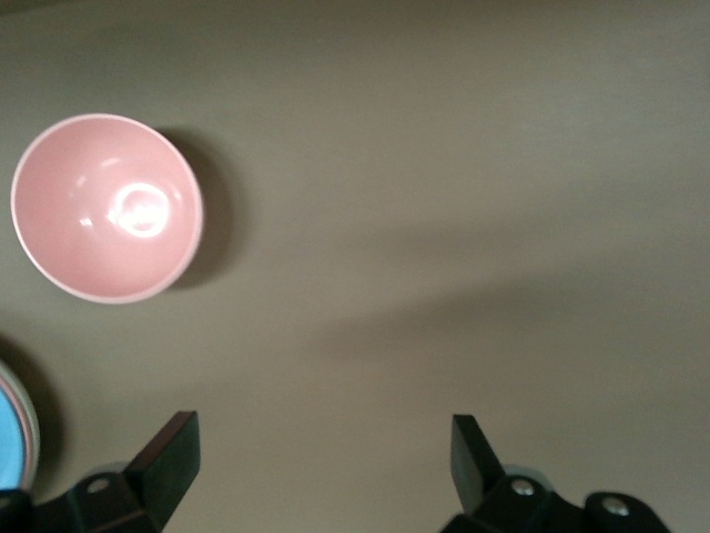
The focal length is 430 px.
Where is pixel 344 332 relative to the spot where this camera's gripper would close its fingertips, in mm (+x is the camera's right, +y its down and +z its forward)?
(-1, -3, 218)

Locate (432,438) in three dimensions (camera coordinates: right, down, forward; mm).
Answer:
(69, 158, 398)

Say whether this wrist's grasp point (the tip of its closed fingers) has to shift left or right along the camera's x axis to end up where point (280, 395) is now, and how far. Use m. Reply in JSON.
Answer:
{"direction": "left", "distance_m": 0.060}

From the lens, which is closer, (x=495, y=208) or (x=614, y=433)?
(x=495, y=208)

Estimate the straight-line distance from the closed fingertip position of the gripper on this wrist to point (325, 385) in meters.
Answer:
0.230

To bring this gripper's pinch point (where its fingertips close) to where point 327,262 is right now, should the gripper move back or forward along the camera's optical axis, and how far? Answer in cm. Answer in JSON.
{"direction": "forward", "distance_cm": 21.0}

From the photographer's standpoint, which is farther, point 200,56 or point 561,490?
point 561,490

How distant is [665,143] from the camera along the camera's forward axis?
0.371 meters

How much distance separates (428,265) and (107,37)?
0.326 metres

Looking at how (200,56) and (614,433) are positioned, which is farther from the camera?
(614,433)

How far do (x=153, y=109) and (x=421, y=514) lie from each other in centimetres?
43.7

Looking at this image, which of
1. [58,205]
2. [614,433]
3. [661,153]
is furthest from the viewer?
[614,433]

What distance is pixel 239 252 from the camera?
1.217 ft

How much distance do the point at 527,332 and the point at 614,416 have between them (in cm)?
12.2

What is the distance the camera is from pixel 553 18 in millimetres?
356

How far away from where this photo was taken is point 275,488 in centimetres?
40.0

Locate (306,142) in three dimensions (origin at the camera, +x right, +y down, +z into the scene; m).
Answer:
(-0.043, -0.106, 0.361)

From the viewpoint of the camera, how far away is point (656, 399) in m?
0.401

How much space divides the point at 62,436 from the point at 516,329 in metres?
0.423

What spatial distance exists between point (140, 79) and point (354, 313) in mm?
265

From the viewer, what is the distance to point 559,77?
361 mm

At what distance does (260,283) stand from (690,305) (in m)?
0.391

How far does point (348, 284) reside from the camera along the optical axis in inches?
14.81

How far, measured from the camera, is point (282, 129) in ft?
1.179

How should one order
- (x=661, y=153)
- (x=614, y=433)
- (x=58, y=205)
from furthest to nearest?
(x=614, y=433), (x=661, y=153), (x=58, y=205)

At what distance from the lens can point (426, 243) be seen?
373mm

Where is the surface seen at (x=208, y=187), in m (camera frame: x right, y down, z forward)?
(-0.127, -0.069, 0.364)
